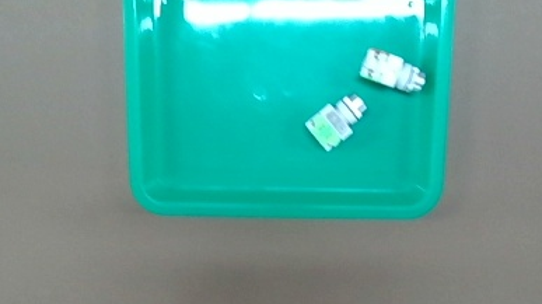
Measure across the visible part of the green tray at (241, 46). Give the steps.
Real size ≈ 32.9 cm
Edge pixels: (128, 85), (448, 90)
Size in pixels = sqrt((448 - 128)^2 + (90 - 85)^2) = 320 px
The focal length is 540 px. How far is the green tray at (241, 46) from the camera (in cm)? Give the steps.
Distance from the camera = focal length * real size / size in pixels = 540 * 32.9 / 320 = 55.5 cm
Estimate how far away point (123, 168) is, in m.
0.602
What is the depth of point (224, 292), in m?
0.627
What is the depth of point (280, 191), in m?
0.602
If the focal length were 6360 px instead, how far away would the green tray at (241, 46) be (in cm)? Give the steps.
Distance from the camera = focal length * real size / size in pixels = 6360 * 32.9 / 320 = 653.9 cm
